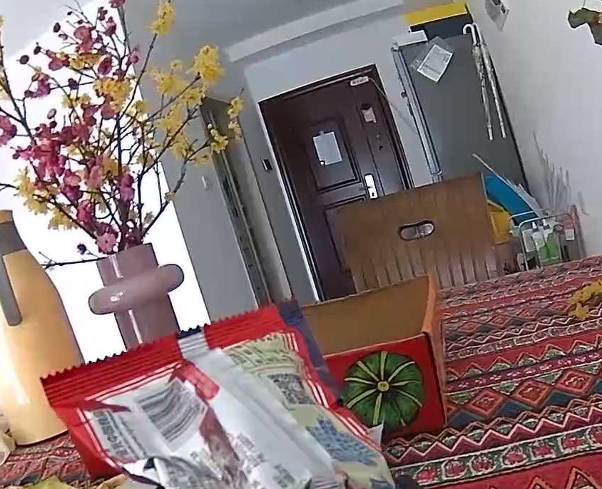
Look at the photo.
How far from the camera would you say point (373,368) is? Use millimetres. The estimated depth of point (373,368) from the camera is 344 millimetres.
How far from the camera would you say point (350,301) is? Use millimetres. The estimated depth of point (350,301) from the camera is 573 millimetres.
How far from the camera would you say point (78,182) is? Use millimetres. The estimated depth of point (78,182) from the camera is 643 millimetres.
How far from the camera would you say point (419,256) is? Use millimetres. The estimated depth of point (419,256) from the camera is 1342 millimetres.
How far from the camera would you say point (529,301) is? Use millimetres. The estimated depth of point (529,301) from the camera is 601 millimetres.
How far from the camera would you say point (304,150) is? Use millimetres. The estimated depth of point (304,150) from the camera is 5036 millimetres.
